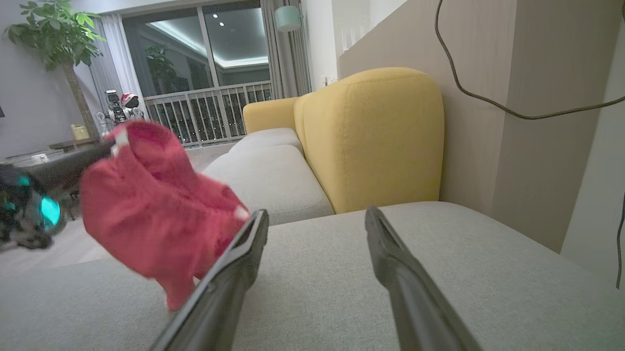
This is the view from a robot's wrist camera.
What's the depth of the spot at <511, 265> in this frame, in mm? 328 mm.
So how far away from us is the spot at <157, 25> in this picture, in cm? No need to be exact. 346 cm.
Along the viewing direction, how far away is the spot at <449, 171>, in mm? 676 mm.
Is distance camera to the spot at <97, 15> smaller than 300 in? Yes.
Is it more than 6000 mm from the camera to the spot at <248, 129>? No.
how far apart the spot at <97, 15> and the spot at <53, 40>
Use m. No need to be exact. 1.09 m.
